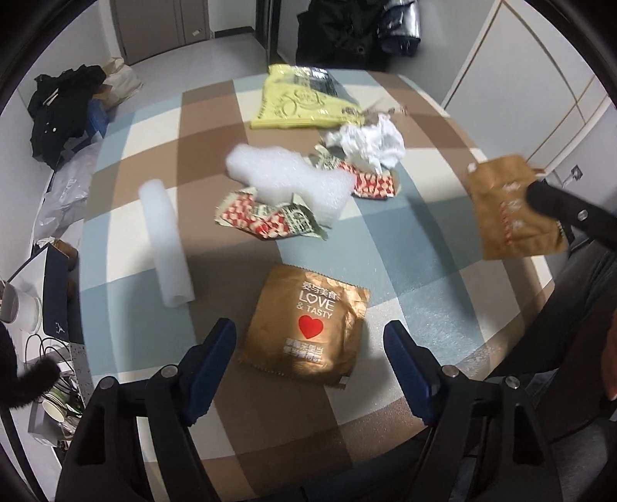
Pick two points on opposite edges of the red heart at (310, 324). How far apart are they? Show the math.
Physical span ≈ 1.3 cm
Endpoints: (304, 315), (317, 335)
Span in the image = √((317 − 304)² + (335 − 315)²) = 24 px
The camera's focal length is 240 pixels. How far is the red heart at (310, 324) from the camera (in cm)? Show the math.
Distance from the camera = focal length × physical span ÷ span in the image = 240 × 1.3 ÷ 24 = 13.0 cm
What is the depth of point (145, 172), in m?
0.157
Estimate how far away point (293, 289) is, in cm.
13.4
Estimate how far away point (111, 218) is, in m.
0.138
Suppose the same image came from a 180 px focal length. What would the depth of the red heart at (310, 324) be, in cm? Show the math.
Distance from the camera = focal length × physical span ÷ span in the image = 180 × 1.3 ÷ 24 = 9.8 cm
